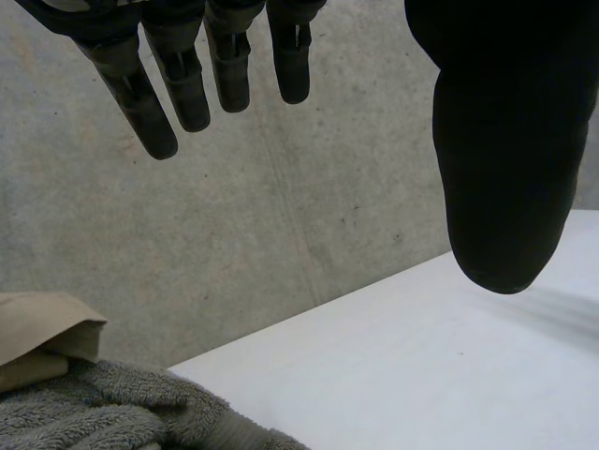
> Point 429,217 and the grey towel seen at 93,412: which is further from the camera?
point 429,217
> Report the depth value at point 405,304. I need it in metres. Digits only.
0.644
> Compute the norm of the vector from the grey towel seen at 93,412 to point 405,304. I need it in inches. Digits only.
20.4
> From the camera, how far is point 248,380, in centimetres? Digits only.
56.2
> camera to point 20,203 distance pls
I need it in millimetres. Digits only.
598
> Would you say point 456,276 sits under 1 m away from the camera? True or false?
true
